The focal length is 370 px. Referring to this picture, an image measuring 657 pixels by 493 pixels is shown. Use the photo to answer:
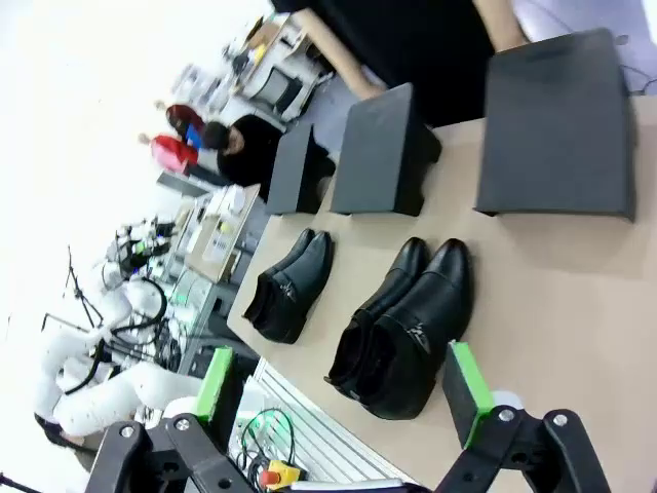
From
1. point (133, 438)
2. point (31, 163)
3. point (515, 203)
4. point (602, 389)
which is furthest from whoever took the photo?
point (31, 163)

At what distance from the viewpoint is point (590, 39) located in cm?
32.5

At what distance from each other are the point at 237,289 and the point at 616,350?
1970 millimetres

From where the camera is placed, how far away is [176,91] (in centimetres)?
454.7

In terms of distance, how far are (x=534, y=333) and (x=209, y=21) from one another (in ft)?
18.354

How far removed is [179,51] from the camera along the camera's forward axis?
171.10 inches

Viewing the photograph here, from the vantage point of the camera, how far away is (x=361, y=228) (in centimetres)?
78.8

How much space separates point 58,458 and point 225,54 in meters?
5.534

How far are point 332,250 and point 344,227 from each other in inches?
2.33

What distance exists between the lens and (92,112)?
12.722 ft

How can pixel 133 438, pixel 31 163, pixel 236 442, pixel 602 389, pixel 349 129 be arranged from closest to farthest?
pixel 133 438 → pixel 602 389 → pixel 349 129 → pixel 236 442 → pixel 31 163

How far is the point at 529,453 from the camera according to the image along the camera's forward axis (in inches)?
3.42

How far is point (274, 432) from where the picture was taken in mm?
960

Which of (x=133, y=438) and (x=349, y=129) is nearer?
(x=133, y=438)

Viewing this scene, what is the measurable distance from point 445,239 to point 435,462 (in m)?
0.340

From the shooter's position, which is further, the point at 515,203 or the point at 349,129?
the point at 349,129

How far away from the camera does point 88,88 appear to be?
3.750 metres

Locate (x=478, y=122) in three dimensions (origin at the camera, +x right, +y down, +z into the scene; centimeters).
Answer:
(27.5, -24.1, 62.0)

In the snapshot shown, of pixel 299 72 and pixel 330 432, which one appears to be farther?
pixel 299 72

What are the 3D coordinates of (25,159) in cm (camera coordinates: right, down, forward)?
(-376.9, -116.3, 340.5)

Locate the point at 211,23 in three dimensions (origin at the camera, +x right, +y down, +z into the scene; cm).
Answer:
(-167.1, -327.9, 441.8)

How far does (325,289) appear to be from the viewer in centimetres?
80.6

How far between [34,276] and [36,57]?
2.826 meters
